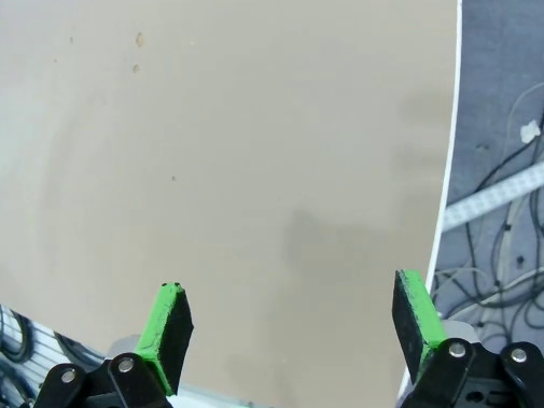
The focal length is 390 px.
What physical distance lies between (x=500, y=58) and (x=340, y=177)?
0.948 meters

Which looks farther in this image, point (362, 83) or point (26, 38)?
point (26, 38)

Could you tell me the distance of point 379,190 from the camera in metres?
0.241

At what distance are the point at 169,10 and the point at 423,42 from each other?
0.179m

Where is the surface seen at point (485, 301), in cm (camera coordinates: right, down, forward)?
(66.6, 31.0, 107.4)

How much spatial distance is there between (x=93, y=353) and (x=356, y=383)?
456mm

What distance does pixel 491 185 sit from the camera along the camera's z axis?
99.8 centimetres

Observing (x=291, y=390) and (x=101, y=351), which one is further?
(x=101, y=351)

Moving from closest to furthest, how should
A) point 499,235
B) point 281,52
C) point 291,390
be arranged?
1. point 281,52
2. point 291,390
3. point 499,235

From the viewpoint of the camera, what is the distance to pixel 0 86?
0.324m

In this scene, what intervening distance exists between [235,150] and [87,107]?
0.138 metres

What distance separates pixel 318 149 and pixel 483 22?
951 millimetres

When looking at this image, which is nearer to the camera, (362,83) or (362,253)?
(362,83)

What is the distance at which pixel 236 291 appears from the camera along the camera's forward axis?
28.6cm

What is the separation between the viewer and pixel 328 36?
0.752 feet

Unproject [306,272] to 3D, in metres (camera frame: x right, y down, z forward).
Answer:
(0.024, 0.048, 0.267)

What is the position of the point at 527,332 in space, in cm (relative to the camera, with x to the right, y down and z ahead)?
(83.8, 42.8, 104.7)

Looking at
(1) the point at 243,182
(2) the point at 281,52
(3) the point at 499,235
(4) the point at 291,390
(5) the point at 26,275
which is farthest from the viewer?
(3) the point at 499,235

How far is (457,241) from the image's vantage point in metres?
1.061

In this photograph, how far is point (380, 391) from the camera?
0.271 meters

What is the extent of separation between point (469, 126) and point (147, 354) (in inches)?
42.49

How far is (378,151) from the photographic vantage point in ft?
0.774

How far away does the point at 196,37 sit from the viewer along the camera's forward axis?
25.4 cm
